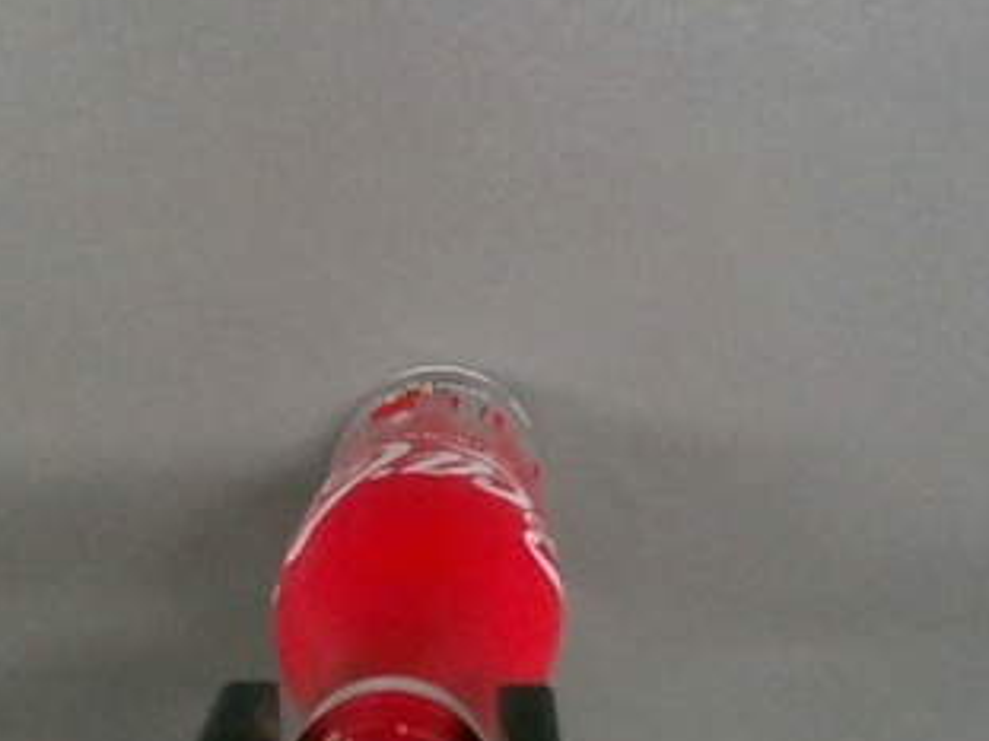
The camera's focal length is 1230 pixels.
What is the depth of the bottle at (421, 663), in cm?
18.9
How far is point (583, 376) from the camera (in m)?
0.320
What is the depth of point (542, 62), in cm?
30.9
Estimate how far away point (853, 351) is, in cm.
31.9
